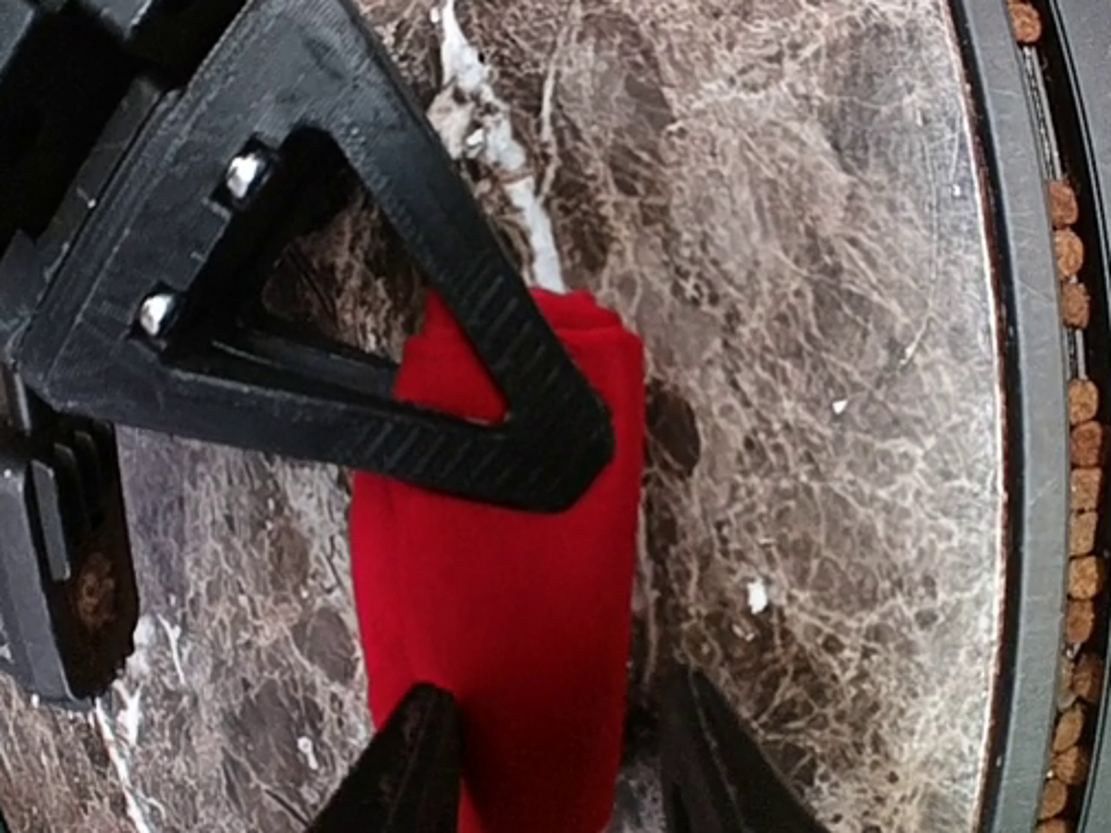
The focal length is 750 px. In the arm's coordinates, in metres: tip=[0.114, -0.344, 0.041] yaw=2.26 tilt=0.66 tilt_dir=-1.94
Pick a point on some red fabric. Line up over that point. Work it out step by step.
Red fabric: at (489, 603)
Where the gripper would land: (589, 673)
Error right in the picture ≈ -0.014 m
Error up in the picture ≈ 0.011 m
Picture right, in the arm's axes = (cos(yaw), sin(yaw)) = (cos(2.26), sin(2.26)) = (-0.636, 0.772)
Picture up, in the arm's axes = (-sin(yaw), cos(yaw)) = (-0.772, -0.636)
Move = error right × picture right + error up × picture up = -0.014 × (-0.636, 0.772) + 0.011 × (-0.772, -0.636) = (0.000, -0.018) m
New position = tip + move = (0.114, -0.344) + (0.000, -0.018) = (0.114, -0.362) m
Distance to move = √(0.000² + (-0.018)²) = 0.018 m
Lined up already (within 0.02 m)? 0.018 < 0.02, so yes
